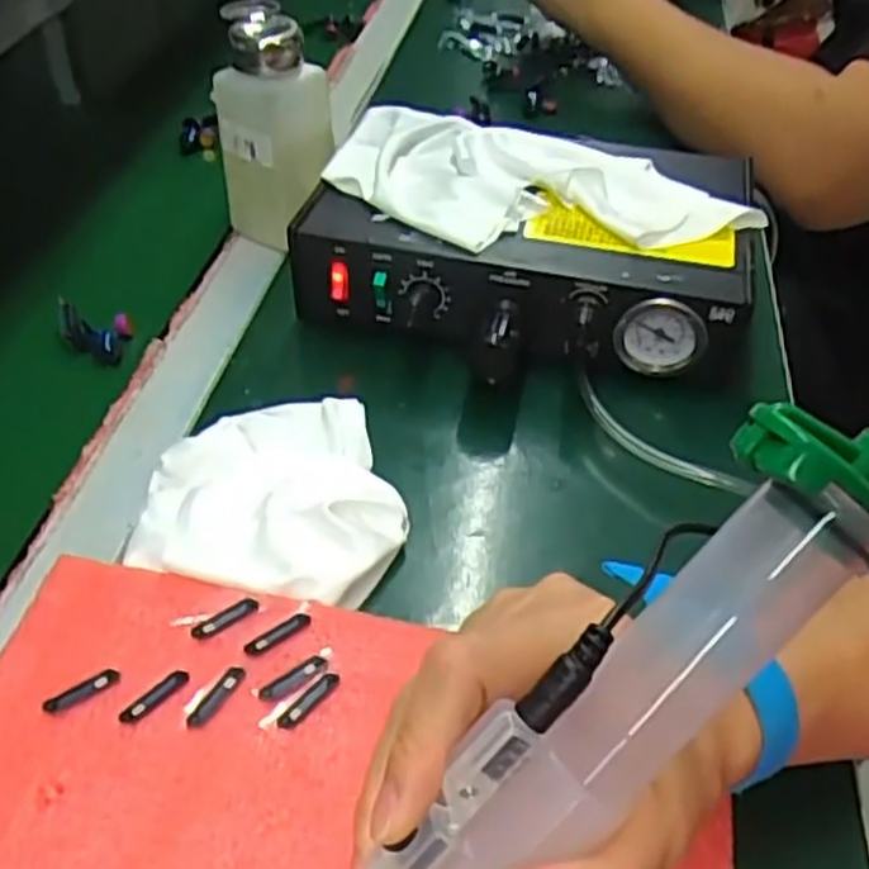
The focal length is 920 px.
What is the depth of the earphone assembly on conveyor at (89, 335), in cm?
49.2
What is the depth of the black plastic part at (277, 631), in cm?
34.7
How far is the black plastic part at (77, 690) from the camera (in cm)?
32.8
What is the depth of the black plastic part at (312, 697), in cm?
32.8
